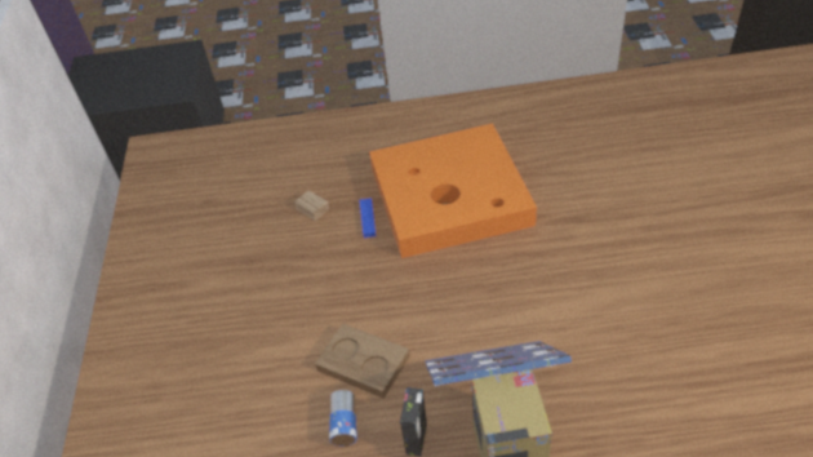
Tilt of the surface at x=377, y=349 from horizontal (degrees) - 1 degree
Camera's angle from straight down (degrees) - 44 degrees
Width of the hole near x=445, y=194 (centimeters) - 4.5 centimetres
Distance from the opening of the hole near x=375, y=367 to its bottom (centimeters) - 0.5 centimetres
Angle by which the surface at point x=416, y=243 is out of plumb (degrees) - 1 degree
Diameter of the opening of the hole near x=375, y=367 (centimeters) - 3.6 centimetres
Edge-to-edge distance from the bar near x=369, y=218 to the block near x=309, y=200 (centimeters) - 4.9 centimetres
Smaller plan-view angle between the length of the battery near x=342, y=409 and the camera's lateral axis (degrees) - 86 degrees
